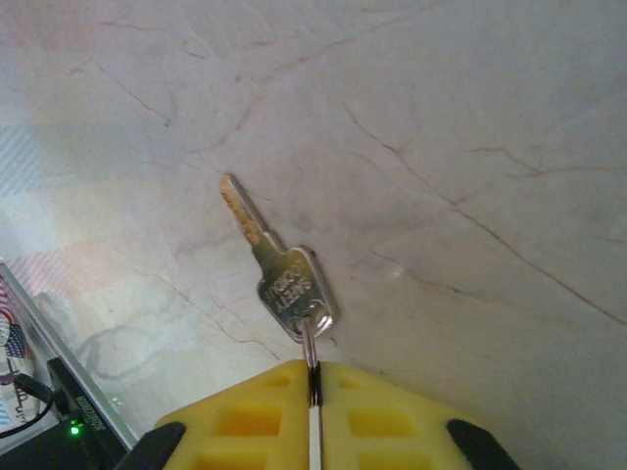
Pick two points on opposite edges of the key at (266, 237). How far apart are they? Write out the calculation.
True size: about 4.7 cm
Edges: (240, 185), (315, 335)
Apparent size = sqrt((315 - 240)^2 + (335 - 185)^2) = 168 px
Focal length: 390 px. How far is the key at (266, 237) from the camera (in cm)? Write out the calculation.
Distance = focal length * true size / apparent size = 390 * 4.7 / 168 = 10.9 cm
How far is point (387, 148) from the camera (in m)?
0.075
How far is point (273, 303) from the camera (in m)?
0.109
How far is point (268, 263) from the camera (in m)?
0.107
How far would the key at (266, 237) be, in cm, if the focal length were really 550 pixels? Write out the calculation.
Distance = focal length * true size / apparent size = 550 * 4.7 / 168 = 15.4 cm
